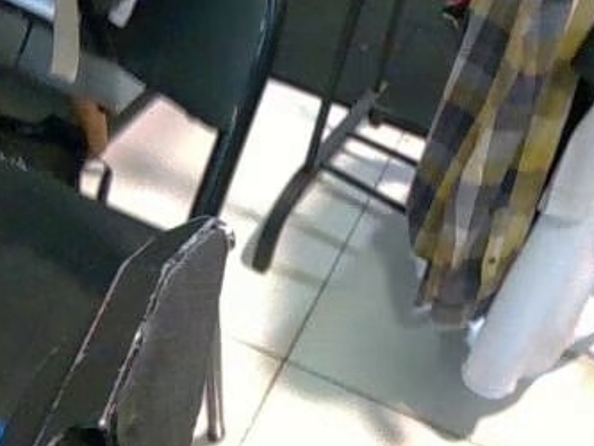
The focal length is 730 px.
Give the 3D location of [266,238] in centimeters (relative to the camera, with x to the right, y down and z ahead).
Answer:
(-4.9, 2.4, 124.3)

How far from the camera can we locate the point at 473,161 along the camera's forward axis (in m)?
0.972

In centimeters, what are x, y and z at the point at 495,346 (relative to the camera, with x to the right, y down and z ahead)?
(29.1, 18.2, 105.9)

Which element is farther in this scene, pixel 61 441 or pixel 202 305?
pixel 202 305

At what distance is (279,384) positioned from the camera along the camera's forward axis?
3.519ft

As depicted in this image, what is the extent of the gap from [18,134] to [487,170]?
59.2cm

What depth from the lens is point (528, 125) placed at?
86.3 centimetres

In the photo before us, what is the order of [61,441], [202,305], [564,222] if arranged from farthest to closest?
[564,222] > [202,305] > [61,441]

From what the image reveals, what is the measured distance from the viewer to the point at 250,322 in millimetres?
1140

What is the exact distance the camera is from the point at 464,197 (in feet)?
3.278

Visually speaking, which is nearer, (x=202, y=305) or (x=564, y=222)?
(x=202, y=305)

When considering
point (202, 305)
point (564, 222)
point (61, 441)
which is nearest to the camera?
point (61, 441)

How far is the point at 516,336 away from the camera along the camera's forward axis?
1.019 meters

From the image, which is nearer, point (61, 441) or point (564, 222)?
point (61, 441)

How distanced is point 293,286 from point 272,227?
117 mm

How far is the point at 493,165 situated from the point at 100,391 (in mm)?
901

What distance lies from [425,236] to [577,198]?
340mm

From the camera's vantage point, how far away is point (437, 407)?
1.092 m

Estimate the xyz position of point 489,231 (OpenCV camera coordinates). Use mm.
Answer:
(266, 11, 989)

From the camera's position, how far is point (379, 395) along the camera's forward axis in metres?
1.090

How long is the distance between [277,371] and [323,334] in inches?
3.96

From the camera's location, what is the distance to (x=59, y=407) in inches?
2.95

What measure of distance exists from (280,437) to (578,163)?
534 millimetres
